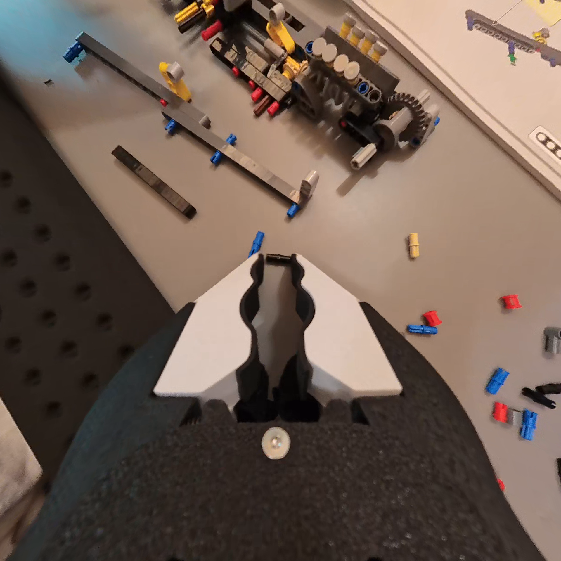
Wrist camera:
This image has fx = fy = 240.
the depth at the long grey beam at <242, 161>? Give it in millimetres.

156 mm

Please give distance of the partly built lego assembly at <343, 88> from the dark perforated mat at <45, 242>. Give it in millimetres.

197 mm

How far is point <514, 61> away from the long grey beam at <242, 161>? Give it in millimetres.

205 mm

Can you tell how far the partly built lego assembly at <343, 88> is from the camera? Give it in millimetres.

141 mm

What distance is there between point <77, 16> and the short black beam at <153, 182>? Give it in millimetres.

156 mm

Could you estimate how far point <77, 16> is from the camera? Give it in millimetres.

180 mm

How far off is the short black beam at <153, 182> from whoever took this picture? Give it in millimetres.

157 mm

